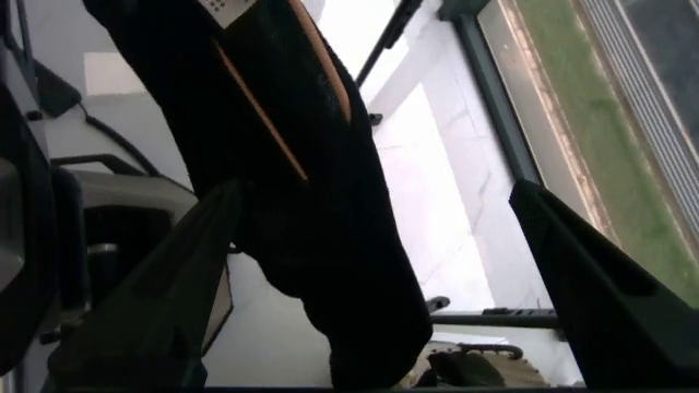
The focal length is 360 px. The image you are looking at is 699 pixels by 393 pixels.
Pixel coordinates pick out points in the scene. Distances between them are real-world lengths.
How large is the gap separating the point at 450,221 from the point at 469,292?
0.18 metres

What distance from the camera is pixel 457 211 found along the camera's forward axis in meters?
0.91

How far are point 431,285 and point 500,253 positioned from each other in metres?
0.20

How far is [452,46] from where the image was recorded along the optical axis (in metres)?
1.06

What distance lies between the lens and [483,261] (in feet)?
2.87

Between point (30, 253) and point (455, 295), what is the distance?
0.79 metres

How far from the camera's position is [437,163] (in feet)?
3.10

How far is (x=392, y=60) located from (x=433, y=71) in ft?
0.41

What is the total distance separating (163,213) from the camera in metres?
0.69

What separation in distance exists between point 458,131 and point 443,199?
0.685 feet

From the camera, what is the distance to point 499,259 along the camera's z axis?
0.88 meters

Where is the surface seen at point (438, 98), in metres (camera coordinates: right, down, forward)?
(0.265, -0.276, 1.007)

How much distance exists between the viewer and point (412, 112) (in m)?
0.98

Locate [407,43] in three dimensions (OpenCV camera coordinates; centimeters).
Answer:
(18.5, -45.5, 105.1)

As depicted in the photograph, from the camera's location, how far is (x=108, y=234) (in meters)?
0.69

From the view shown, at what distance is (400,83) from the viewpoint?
1002mm

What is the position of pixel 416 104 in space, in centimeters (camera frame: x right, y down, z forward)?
(19.9, -25.5, 99.0)

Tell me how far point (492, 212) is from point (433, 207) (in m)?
0.16
